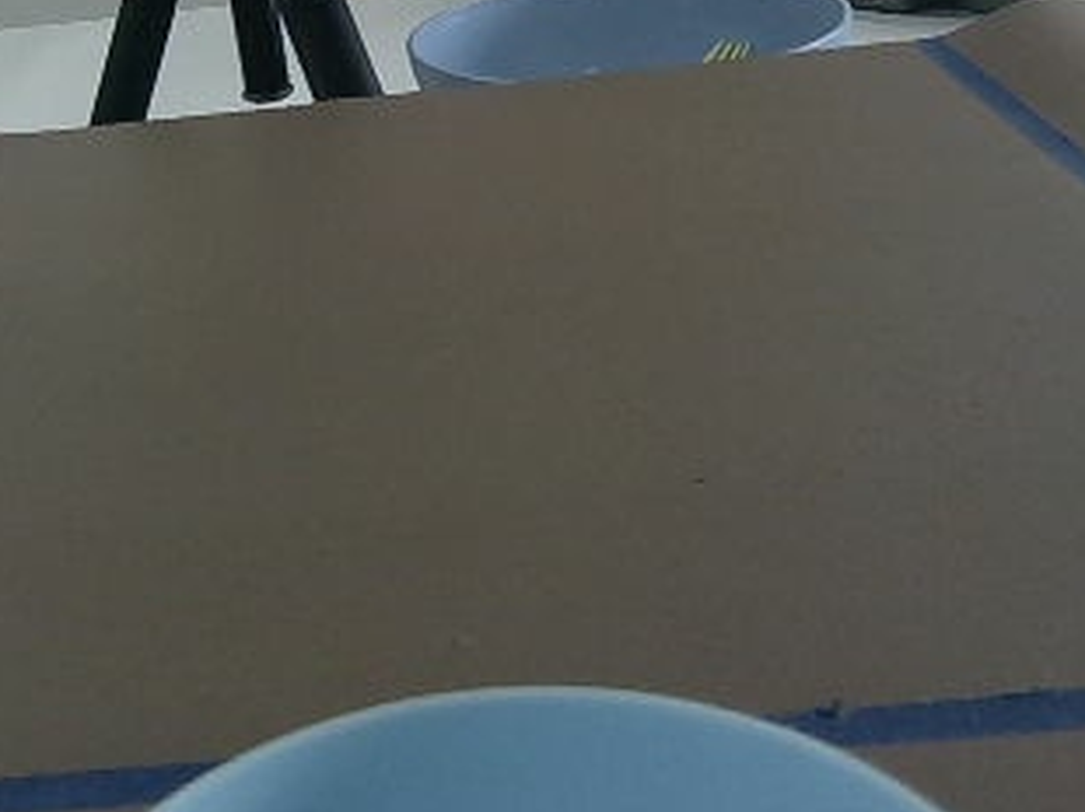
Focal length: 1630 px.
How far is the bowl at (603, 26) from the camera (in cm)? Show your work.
Physical size ≈ 19.6 cm
Opposite edges: (409, 44), (841, 1)
Apparent size = √((841 - 409)² + (44 - 1)²) = 434 px
Depth = focal length × physical size / apparent size = 1630 × 19.6 / 434 = 73.6 cm
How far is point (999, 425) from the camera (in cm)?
35.1
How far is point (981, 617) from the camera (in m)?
0.289
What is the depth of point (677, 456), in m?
0.355
